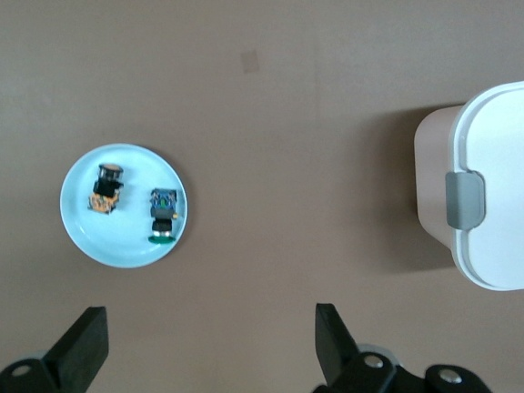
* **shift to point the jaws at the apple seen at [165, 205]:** No apple visible
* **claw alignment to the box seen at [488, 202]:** 28.8 cm to the right / 1.6 cm up
